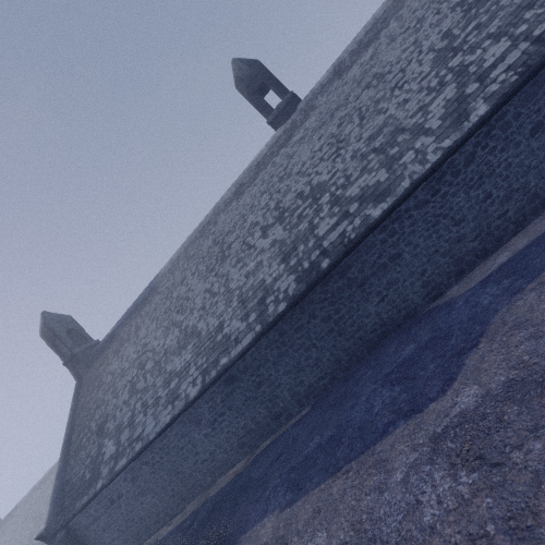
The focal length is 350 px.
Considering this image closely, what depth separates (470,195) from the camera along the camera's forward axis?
29.3 feet

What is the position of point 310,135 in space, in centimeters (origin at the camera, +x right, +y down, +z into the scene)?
(164, -583, 1459)

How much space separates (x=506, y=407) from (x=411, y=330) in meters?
5.08

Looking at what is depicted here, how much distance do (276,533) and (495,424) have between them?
15.8 ft

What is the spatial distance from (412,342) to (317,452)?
11.6 ft

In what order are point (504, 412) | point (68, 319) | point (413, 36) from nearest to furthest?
point (504, 412) → point (413, 36) → point (68, 319)

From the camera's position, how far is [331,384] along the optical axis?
11.3 m

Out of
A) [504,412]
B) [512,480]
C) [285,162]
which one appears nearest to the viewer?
[512,480]

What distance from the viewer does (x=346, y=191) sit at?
36.6 ft

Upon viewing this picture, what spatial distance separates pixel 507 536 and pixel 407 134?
386 inches

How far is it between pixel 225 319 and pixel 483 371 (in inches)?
373

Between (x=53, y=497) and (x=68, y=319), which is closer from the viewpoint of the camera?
(x=53, y=497)

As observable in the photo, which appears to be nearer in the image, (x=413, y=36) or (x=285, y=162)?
(x=413, y=36)

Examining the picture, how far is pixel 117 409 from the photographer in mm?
17077

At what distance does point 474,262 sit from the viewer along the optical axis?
30.2ft

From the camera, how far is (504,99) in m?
8.09

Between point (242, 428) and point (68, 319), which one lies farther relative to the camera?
point (68, 319)

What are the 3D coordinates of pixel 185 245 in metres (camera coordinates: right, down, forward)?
(-4.58, -1.47, 19.21)

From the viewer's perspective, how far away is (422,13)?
12084mm

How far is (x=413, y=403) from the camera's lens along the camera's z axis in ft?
21.0

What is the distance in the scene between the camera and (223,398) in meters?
12.7

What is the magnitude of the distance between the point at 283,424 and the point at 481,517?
916 cm

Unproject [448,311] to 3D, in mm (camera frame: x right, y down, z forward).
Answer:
(4447, 966, 8449)
